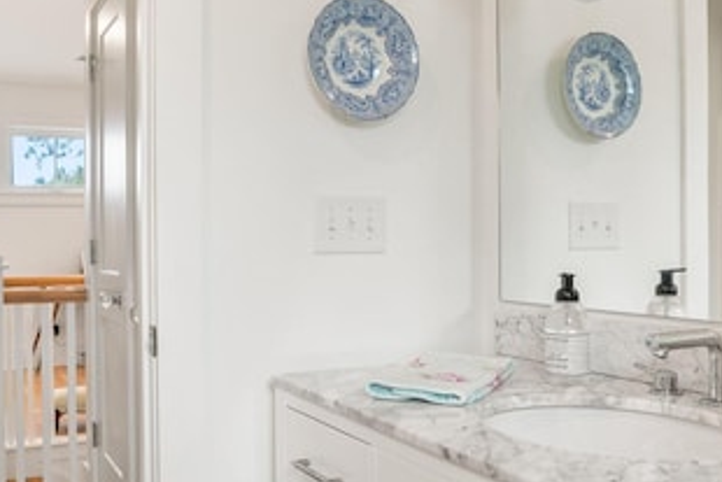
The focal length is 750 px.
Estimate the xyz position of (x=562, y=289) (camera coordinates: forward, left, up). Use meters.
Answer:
(1.54, -0.41, -0.10)

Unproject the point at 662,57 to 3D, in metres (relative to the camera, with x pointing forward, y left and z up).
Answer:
(1.49, -0.59, 0.36)

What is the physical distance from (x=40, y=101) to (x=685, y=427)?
245 inches

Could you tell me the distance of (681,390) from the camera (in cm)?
135

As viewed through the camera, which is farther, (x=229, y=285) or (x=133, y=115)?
(x=133, y=115)

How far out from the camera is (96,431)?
294cm

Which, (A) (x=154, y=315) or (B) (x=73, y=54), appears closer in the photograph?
(A) (x=154, y=315)

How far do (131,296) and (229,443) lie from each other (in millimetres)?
870

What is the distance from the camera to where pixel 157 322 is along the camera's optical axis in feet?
4.77

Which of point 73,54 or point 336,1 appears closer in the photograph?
point 336,1

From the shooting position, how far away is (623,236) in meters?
1.56

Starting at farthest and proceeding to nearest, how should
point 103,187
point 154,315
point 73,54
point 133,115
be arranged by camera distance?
point 73,54 > point 103,187 > point 133,115 > point 154,315

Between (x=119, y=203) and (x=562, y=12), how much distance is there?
152 cm

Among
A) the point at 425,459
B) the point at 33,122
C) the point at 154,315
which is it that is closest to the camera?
the point at 425,459

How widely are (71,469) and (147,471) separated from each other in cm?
185

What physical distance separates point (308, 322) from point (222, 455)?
0.32 metres

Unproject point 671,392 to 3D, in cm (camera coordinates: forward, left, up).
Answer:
(133, -54, -26)

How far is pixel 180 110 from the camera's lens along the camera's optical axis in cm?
145

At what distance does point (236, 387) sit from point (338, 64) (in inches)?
27.7

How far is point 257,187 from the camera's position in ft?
5.05

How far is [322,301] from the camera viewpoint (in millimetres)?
1608

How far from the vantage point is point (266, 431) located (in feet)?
5.10

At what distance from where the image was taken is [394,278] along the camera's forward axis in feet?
5.55
